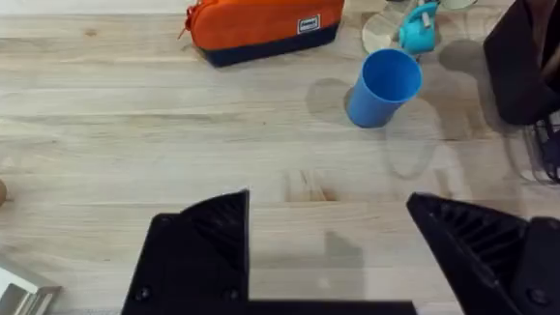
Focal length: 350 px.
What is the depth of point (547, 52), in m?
0.439
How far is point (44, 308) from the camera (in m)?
0.450
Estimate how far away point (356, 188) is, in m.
0.505
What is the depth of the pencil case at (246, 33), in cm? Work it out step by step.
Physical span: about 22.6 cm
Endpoints: (191, 33), (336, 33)
Apparent span = 336 - 191 = 145 px
Distance = focal length * physical span / apparent span = 350 * 22.6 / 145 = 54.6 cm
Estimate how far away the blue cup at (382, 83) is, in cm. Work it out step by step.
Physical span: about 11.4 cm
Endpoints: (349, 117), (410, 56)
Apparent span = sqrt((410 - 349)^2 + (117 - 56)^2) = 86 px
Distance = focal length * physical span / apparent span = 350 * 11.4 / 86 = 46.4 cm
